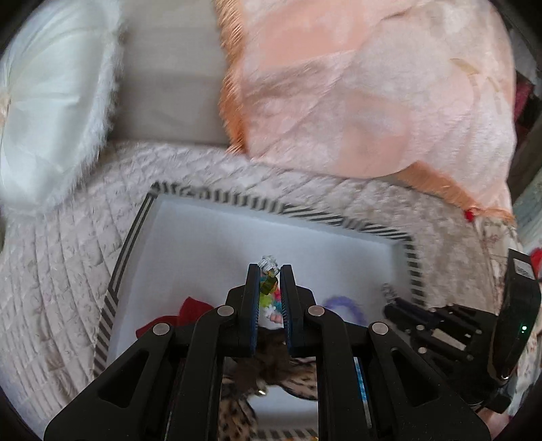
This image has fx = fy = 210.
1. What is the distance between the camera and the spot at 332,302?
20.5 cm
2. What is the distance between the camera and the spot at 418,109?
21.3 cm
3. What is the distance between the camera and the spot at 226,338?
6.6 cm
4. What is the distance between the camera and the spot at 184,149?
31.4 cm
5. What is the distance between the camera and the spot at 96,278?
17.0 cm
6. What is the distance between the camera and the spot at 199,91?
25.4 cm
